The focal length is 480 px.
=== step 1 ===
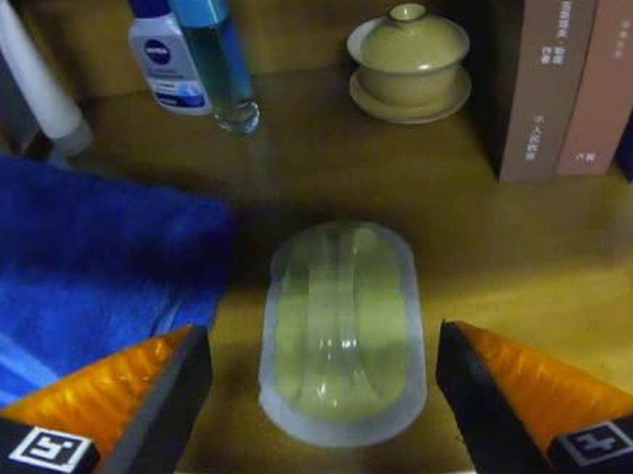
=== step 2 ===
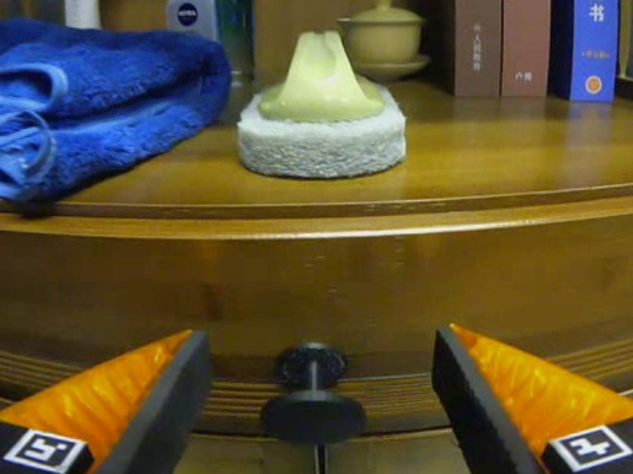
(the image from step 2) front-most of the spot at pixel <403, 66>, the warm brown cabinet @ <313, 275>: The warm brown cabinet @ <313, 275>.
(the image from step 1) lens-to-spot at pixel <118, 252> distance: 212 mm.
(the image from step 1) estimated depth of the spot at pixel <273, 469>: 196 mm.
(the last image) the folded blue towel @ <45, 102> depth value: 171 mm.
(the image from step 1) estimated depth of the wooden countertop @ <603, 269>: 226 mm.
